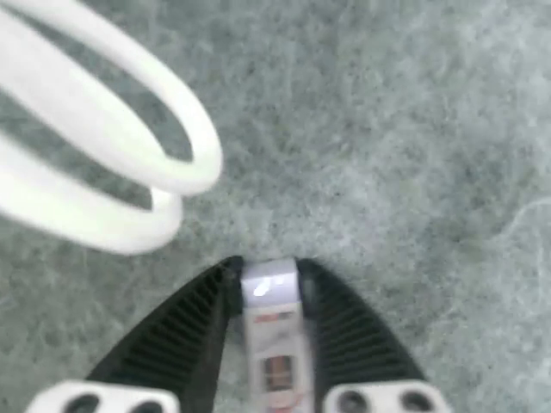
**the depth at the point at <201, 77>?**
approximately 11.7 centimetres

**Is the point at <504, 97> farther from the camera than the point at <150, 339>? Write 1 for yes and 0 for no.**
1

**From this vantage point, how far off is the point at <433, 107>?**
approximately 12.7 centimetres

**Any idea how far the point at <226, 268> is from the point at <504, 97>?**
approximately 10.7 centimetres

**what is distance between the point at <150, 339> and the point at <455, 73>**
approximately 12.1 centimetres

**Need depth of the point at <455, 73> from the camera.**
approximately 12.8 centimetres

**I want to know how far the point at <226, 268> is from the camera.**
approximately 11.2 centimetres

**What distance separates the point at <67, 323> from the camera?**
approximately 11.7 centimetres

